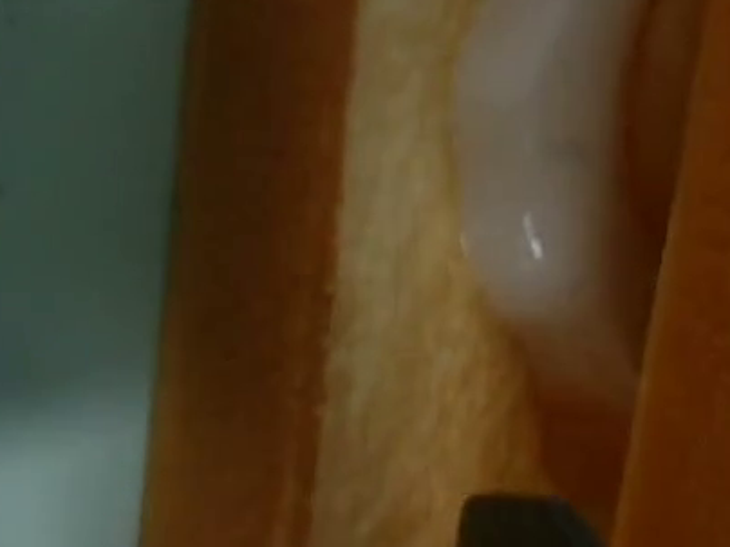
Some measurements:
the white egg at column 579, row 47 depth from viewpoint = 12.3 cm
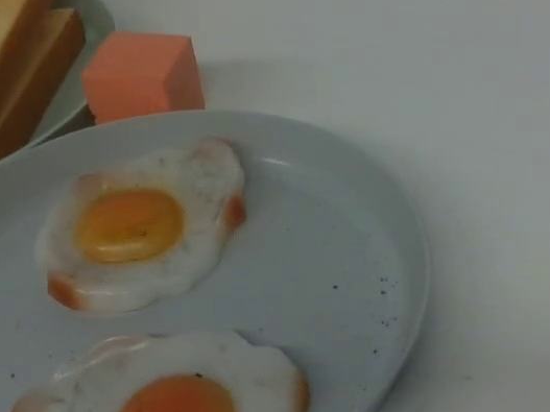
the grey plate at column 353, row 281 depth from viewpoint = 32.5 cm
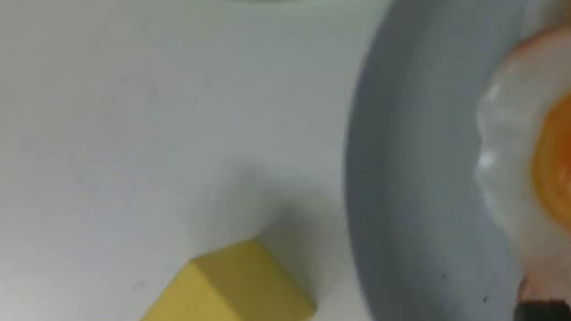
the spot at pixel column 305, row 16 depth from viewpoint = 28.0 cm
